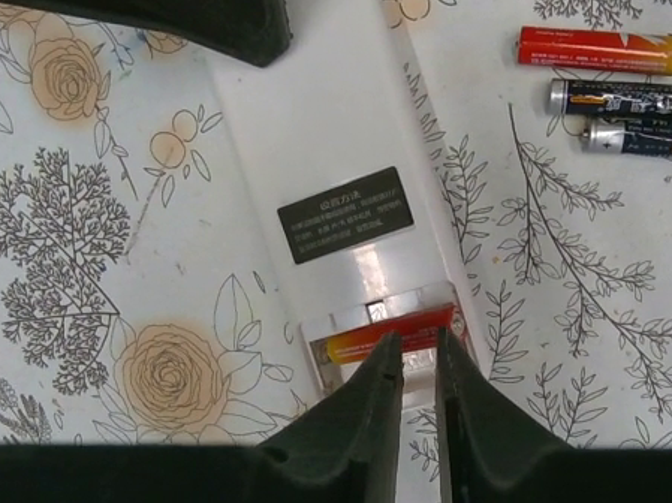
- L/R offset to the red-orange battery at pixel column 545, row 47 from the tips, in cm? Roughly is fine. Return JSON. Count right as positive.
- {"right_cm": 3}
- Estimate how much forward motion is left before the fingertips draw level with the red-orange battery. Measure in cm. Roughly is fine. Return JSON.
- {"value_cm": 7}
